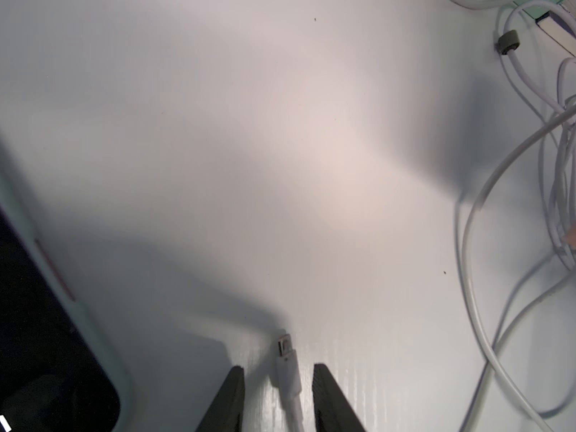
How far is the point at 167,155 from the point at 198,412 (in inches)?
3.65

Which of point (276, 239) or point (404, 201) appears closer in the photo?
point (276, 239)

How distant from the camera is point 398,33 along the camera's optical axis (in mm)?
169

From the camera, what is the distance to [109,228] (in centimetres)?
8.2

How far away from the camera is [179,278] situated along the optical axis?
3.52 inches

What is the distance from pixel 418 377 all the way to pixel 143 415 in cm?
13.9

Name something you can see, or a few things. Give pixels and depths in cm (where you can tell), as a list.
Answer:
- metal-tipped plug (283, 346): 10.1 cm
- white charging cable (292, 404)

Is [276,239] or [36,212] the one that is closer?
[36,212]

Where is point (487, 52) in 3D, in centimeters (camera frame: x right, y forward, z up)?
(16.8, 21.8, 12.8)

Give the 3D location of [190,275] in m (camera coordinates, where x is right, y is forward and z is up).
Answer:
(-0.038, 0.091, -0.022)

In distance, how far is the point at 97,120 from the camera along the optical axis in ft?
0.284

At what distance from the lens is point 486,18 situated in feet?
0.734

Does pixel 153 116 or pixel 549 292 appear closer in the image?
pixel 153 116

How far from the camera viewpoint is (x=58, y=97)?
0.271ft

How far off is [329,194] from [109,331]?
0.349ft

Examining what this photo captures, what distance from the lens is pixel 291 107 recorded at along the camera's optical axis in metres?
0.124

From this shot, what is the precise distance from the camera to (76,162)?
82mm

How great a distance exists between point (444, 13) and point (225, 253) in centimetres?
23.5
